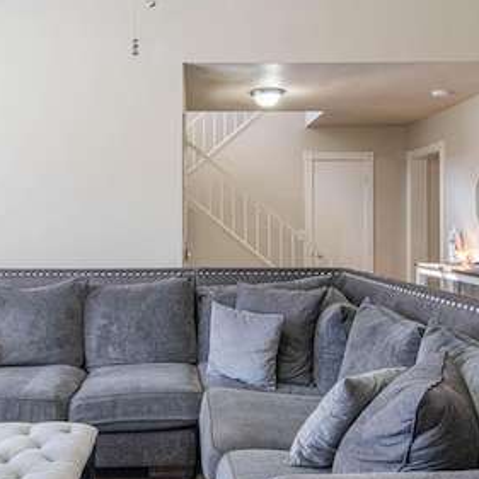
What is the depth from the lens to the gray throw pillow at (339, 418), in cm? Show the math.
Edges: (287, 464), (405, 368)
True span across the view ≈ 43.7 cm
Span in the image = √((405 − 287)² + (464 − 368)²) = 152 px
Focal length ≈ 570 px
Depth = focal length × true span ÷ span in the image = 570 × 43.7 ÷ 152 = 163.9 cm
